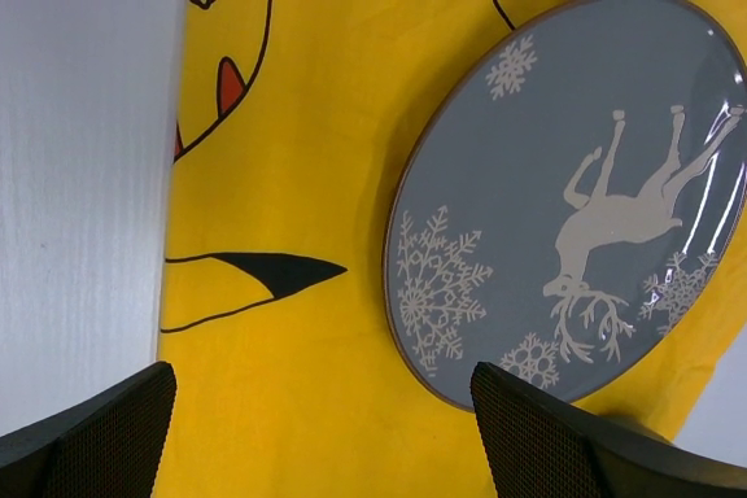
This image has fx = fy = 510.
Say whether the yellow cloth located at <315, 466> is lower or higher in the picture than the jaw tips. Lower
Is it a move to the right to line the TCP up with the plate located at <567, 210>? Yes
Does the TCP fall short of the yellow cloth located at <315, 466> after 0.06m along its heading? No
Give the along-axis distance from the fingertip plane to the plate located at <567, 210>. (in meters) 0.124m
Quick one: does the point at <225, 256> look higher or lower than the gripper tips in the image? Higher
